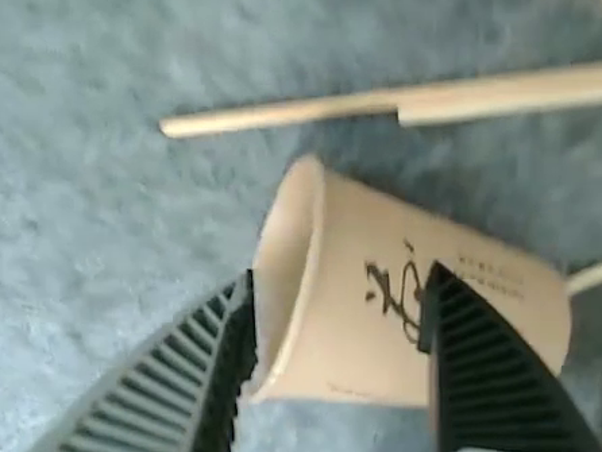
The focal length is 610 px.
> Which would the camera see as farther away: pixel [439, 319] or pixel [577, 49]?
pixel [577, 49]
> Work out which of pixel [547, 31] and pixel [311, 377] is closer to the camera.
pixel [311, 377]
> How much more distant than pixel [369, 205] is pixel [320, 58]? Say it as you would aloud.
three centimetres
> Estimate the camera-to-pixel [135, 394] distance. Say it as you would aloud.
ten centimetres
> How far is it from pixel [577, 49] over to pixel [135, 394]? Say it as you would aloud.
seventeen centimetres
